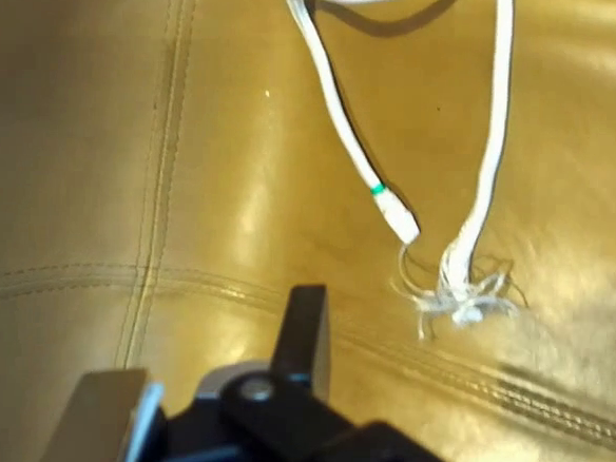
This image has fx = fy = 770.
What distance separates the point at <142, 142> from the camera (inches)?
16.3 inches
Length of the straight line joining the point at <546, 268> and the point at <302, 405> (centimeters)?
28.1 centimeters
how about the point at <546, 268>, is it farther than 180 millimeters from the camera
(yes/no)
yes
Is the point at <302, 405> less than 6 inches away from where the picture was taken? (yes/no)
yes
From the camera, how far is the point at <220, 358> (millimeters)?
463 millimeters
